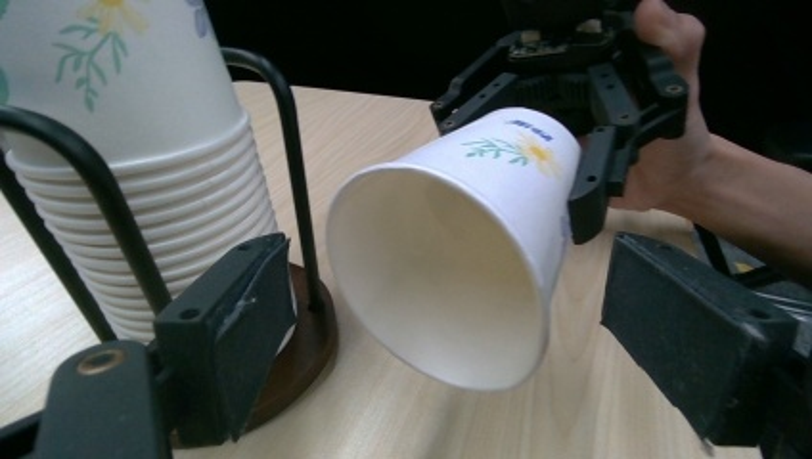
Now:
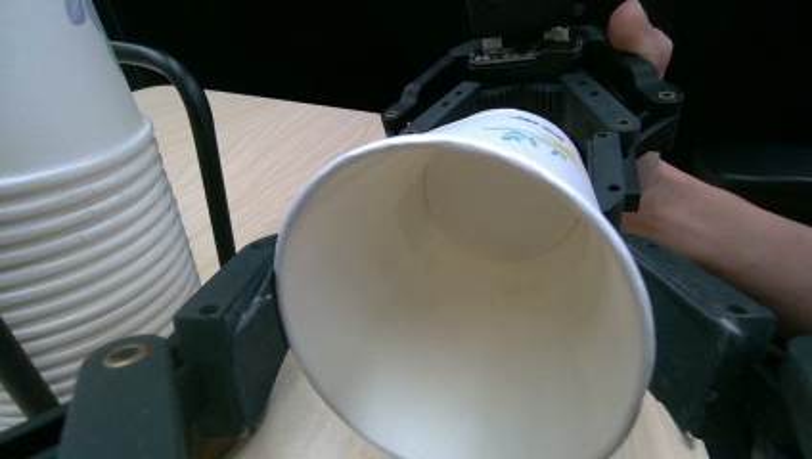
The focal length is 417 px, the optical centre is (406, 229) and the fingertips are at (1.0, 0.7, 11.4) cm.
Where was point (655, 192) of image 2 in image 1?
[708, 169]
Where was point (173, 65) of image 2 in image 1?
[265, 65]
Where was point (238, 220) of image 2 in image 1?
[310, 200]
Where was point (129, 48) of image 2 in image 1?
[231, 52]
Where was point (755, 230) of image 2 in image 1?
out of view
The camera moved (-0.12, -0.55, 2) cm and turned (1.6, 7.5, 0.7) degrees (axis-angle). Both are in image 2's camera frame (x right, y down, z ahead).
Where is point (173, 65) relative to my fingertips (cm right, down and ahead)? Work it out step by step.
Match in image 1: (265, 65)
Lens distortion: small
Without the rotation = (265, 65) rotated by (-1.6, -7.5, -0.7) degrees = (201, 72)
Parallax in x = 201 - 173 = 28 px
Pixels from centre = 201 - 406 = -205 px
Depth = (focal length × move right - pixels from centre × move ahead) / parallax = (417 × (-0.12) - (-205) × 2) / 28 = (-50.04 - (-410)) / 28 = 359.96 / 28 = 12.9 cm
Right of the camera = (x - centre x) × depth / focal length = (173 - 406) × 12.9 / 417 = -7.2 cm
Down from the camera = (y - centre y) × depth / focal length = (65 - 229) × 12.9 / 417 = -5.1 cm
Offset = (right, down, depth) - fingertips = (-7.2, -5.1, 12.9) - (1.0, 0.7, 11.4) = (-8.2, -5.8, 1.5) cm
If I closed now, would that point be between the fingertips? no
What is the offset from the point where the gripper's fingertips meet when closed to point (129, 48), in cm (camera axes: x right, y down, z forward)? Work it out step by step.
Match in image 1: (231, 52)
Lens distortion: small
Without the rotation = (231, 52) rotated by (-1.6, -7.5, -0.7) degrees = (163, 57)
Parallax in x = 163 - 129 = 34 px
Pixels from centre = 163 - 406 = -243 px
Depth = (focal length × move right - pixels from centre × move ahead) / parallax = (417 × (-0.12) - (-243) × 2) / 34 = (-50.04 - (-486)) / 34 = 435.96 / 34 = 12.8 cm
Right of the camera = (x - centre x) × depth / focal length = (129 - 406) × 12.8 / 417 = -8.5 cm
Down from the camera = (y - centre y) × depth / focal length = (48 - 229) × 12.8 / 417 = -5.6 cm
Offset = (right, down, depth) - fingertips = (-8.5, -5.6, 12.8) - (1.0, 0.7, 11.4) = (-9.5, -6.3, 1.4) cm
If I closed now, would that point be between the fingertips? no
